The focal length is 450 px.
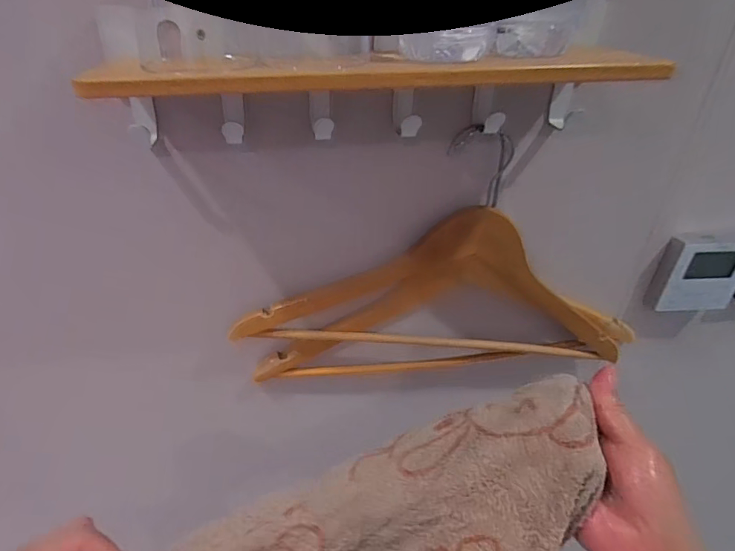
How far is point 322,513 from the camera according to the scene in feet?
0.96

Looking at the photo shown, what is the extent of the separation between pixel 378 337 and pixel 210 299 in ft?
1.18

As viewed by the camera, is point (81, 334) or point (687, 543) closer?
point (687, 543)

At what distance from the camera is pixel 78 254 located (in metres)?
0.56

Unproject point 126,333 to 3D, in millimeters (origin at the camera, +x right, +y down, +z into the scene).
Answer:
(-363, 88, 641)

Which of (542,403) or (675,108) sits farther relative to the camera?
(675,108)

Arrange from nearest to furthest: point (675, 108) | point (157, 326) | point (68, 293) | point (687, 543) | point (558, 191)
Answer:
1. point (687, 543)
2. point (675, 108)
3. point (558, 191)
4. point (68, 293)
5. point (157, 326)

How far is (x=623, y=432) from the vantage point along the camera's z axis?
32.1 cm

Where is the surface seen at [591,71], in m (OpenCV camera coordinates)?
(0.139, -0.128, 0.296)

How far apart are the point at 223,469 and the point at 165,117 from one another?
0.58m

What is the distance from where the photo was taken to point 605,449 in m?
0.32

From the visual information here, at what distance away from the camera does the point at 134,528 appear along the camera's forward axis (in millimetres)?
639

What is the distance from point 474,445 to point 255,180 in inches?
10.51

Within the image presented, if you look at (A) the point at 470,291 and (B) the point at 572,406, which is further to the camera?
(A) the point at 470,291

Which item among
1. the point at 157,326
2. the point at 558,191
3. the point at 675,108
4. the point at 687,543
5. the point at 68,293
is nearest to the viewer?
the point at 687,543

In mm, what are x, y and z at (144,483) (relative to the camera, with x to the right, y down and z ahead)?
(-342, 319, 655)

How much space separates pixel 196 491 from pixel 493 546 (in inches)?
21.65

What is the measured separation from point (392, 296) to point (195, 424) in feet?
1.47

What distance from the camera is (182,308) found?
2.304 feet

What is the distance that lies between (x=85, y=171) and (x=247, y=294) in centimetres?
30.7

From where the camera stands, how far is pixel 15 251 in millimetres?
481

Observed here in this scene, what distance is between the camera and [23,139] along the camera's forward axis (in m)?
0.47

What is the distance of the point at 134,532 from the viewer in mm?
638
